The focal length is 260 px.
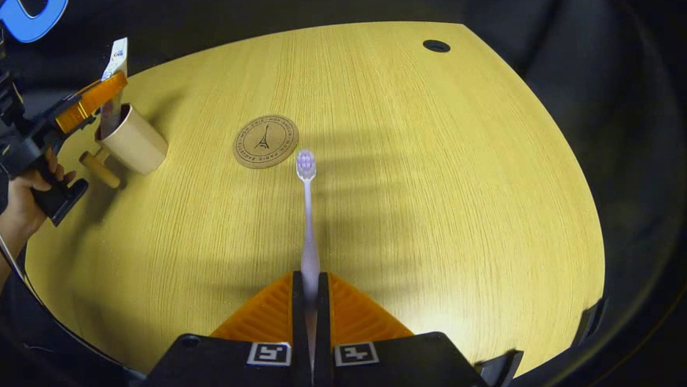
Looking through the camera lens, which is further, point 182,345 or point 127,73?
point 127,73

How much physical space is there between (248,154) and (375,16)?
0.454 meters

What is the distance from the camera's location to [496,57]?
0.384 meters

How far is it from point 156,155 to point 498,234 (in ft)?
1.492

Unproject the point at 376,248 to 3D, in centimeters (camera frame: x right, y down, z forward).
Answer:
(3.3, 6.0, 23.8)

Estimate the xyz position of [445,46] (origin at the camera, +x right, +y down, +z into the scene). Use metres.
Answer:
(0.217, -0.313, 0.394)

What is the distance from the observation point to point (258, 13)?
1.254ft

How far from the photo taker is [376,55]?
1.269ft

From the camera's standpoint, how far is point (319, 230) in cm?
25.1

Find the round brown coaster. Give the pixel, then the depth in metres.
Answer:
(265,141), 0.307 metres

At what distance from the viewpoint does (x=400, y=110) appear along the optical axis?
318mm

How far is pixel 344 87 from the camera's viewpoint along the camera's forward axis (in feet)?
1.140

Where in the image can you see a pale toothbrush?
(306,222)

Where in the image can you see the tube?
(114,58)

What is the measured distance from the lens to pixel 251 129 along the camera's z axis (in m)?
0.319

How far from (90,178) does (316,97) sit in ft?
1.534

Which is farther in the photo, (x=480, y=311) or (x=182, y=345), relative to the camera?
(x=480, y=311)

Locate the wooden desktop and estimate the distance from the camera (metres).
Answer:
(426,190), 0.263 metres

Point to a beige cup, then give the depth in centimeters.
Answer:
(133,141), 24.4 centimeters

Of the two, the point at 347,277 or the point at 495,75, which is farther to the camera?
the point at 495,75

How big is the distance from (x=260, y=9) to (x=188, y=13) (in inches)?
6.37

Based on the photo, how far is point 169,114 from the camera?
0.357m
